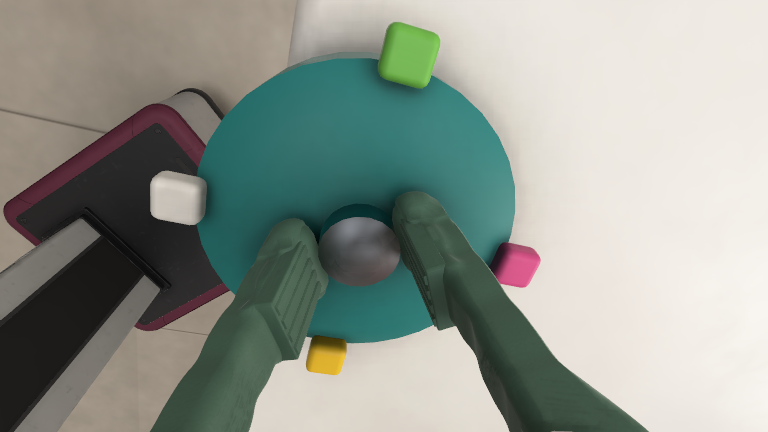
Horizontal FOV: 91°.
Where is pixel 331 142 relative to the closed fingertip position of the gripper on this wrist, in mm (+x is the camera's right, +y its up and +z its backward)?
(-8, 33, 13)

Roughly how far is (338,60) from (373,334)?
11.1cm

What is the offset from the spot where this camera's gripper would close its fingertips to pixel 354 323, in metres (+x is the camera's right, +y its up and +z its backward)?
(-0.003, -0.035, -0.024)

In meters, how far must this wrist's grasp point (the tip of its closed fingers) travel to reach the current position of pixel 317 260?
0.016

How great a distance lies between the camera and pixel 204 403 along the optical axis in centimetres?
7.7

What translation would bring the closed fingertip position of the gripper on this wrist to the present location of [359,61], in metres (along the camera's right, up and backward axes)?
(0.001, 0.057, 0.017)

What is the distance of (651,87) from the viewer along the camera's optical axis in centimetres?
15.3

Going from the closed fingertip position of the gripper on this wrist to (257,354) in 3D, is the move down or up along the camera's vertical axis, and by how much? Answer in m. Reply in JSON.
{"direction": "down", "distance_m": 0.025}

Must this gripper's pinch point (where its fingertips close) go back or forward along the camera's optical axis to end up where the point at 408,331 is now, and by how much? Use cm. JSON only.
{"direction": "forward", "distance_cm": 3.4}

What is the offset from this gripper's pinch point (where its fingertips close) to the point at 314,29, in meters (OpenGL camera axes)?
(-0.016, 0.076, -0.002)

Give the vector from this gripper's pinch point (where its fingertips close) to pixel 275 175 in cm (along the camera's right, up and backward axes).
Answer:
(-2.7, 2.3, 0.9)

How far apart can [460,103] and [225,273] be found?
10.8 cm

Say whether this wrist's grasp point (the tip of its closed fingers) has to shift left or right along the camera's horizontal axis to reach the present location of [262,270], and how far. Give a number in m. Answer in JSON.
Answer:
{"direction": "left", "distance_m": 0.027}

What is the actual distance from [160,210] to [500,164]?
0.383ft

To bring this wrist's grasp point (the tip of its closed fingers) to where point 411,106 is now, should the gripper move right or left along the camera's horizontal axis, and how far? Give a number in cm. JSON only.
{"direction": "right", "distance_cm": 1.8}

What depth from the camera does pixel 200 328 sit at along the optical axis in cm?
119.0

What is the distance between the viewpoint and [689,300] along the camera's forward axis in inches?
8.20

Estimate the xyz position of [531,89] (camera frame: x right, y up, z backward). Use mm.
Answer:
(58, 50, -151)

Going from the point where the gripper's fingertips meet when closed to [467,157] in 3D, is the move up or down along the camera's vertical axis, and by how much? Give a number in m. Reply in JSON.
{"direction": "up", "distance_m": 0.029}

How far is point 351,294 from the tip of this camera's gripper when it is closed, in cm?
2.7
